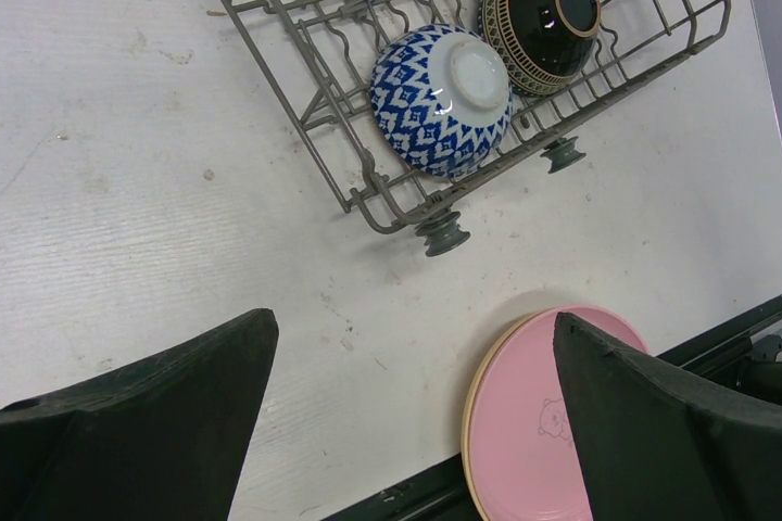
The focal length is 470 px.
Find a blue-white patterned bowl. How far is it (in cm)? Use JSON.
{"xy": [440, 94], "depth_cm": 32.0}
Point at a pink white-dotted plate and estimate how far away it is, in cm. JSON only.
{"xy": [522, 474], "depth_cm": 38.0}
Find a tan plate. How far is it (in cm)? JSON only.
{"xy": [511, 330], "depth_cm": 36.5}
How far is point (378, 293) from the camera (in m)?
0.348
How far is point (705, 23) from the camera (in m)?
0.591
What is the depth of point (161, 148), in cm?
28.8
